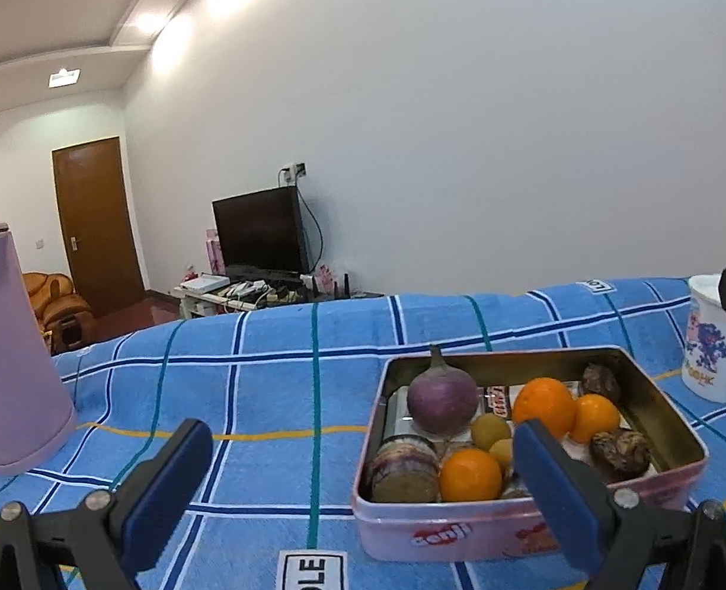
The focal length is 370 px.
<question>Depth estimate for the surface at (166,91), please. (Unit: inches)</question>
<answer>I'd say 98.4 inches.</answer>
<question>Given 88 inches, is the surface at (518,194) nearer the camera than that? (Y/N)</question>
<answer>Y</answer>
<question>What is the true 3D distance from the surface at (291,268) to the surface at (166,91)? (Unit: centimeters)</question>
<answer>Somewhere around 229.0 centimeters.</answer>
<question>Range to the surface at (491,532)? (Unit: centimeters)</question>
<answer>It's roughly 13.1 centimeters from the lens.</answer>
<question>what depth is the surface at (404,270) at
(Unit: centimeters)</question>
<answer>155.6 centimeters.</answer>
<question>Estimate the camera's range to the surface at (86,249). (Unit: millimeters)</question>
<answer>3259 millimeters from the camera.</answer>
